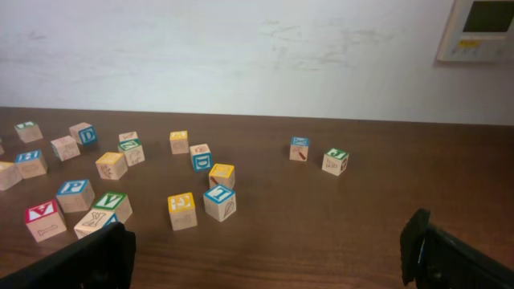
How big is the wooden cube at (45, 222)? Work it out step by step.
True size ≈ 4.0 cm
Endpoints: (38, 206), (51, 236)
Size in pixels = √((51 - 38)² + (236 - 206)²) = 33 px
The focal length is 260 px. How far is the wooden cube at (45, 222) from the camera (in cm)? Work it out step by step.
Distance = focal length × true size / size in pixels = 260 × 4.0 / 33 = 31.5 cm
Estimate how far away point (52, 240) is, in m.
0.31
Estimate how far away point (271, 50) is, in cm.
56.7
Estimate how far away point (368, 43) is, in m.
0.54
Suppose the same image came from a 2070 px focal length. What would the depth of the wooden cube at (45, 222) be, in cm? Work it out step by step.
Distance = focal length × true size / size in pixels = 2070 × 4.0 / 33 = 250.9 cm
